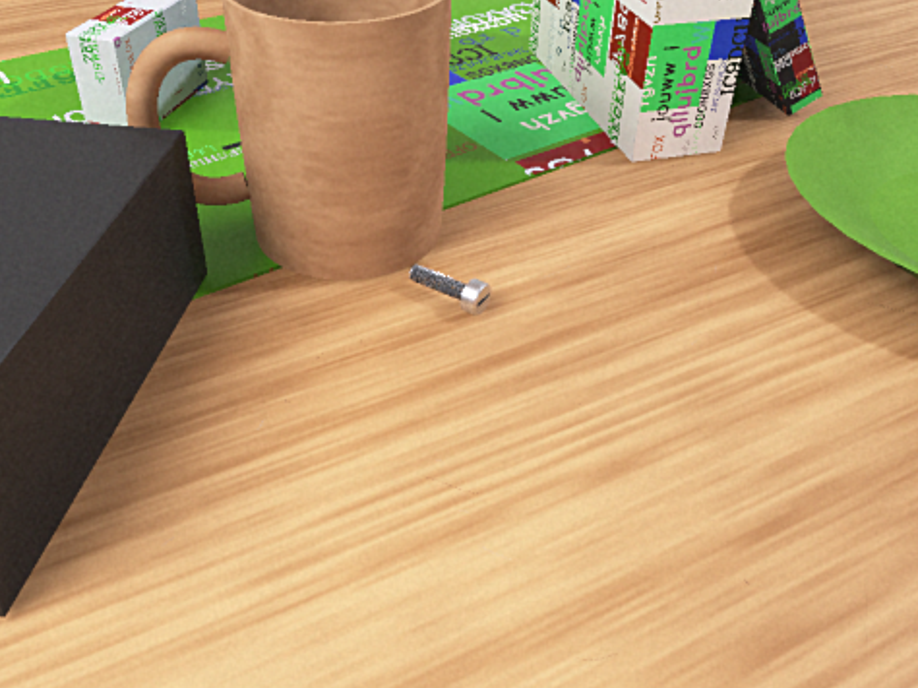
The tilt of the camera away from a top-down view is 51°.
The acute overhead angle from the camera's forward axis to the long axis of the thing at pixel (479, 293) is 59°.
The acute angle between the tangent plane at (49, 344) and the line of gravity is 0°.
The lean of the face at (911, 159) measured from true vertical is 64°.
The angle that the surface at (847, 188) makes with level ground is 27°.
